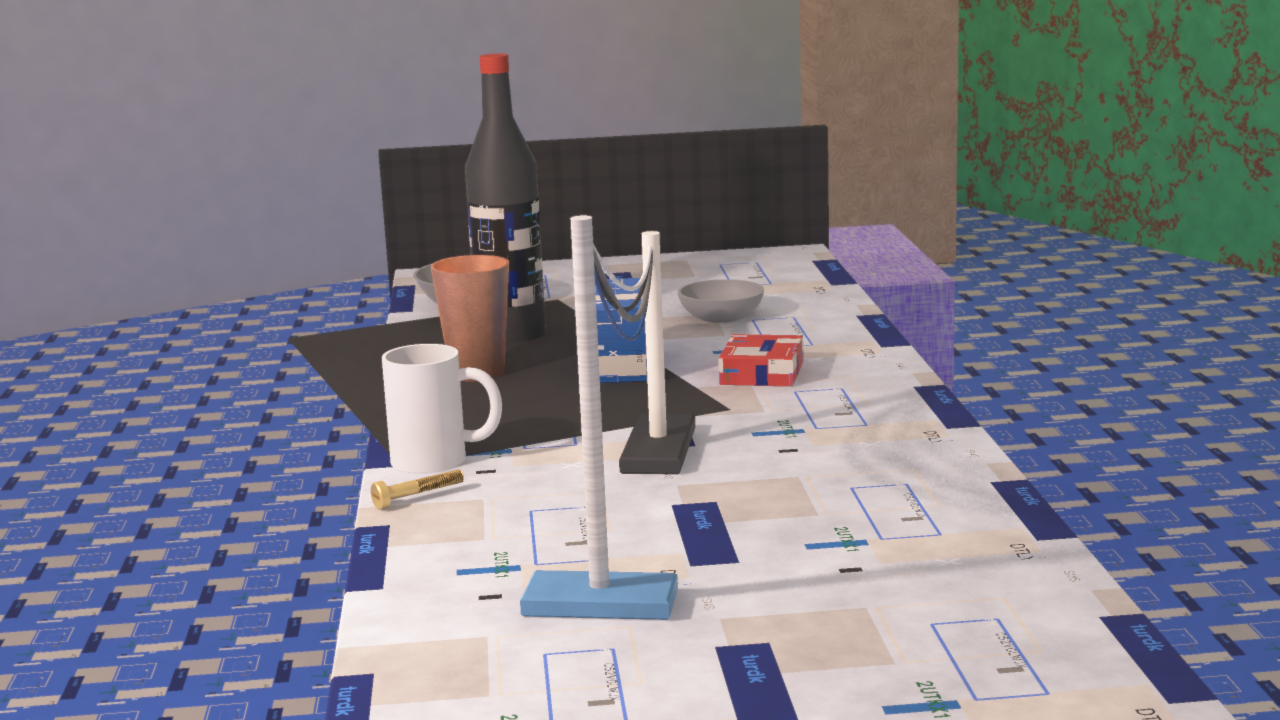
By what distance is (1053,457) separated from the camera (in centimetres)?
342.7

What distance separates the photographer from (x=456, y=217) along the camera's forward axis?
226.2cm

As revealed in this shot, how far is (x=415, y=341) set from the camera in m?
1.93

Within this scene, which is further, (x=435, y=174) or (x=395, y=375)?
(x=435, y=174)

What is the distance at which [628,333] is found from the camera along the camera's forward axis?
1744mm

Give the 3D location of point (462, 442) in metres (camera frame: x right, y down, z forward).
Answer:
(-0.154, 0.072, 1.553)

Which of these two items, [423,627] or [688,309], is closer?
[423,627]

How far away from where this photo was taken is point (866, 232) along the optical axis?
3.23 meters

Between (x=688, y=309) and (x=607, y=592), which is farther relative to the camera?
(x=688, y=309)

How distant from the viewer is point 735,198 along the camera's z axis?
228.9 centimetres

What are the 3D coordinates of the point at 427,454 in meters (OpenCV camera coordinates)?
(-0.182, 0.081, 1.529)

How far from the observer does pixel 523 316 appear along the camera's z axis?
6.247 feet

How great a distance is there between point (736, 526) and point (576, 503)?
14.1 cm

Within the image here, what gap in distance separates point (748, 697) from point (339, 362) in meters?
0.86

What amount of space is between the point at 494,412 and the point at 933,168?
3.48 meters

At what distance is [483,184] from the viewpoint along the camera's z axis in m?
1.86

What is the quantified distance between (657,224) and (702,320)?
0.35 m
